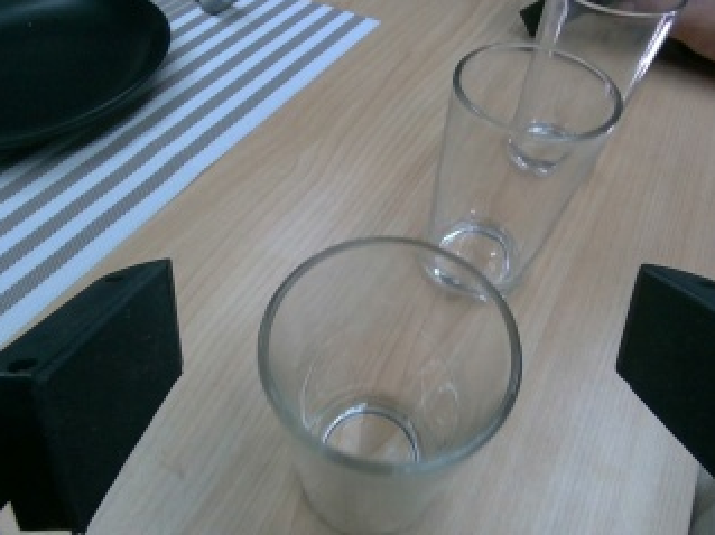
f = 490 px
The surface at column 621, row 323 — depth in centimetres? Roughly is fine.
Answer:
Somewhere near 25 cm.
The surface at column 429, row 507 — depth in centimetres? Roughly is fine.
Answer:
Somewhere near 19 cm.
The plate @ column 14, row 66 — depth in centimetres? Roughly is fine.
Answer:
Somewhere near 36 cm.
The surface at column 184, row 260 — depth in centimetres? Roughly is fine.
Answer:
Somewhere near 26 cm.
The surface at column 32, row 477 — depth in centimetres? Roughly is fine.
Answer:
Somewhere near 6 cm.
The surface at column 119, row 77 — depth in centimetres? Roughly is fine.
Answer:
Somewhere near 35 cm.
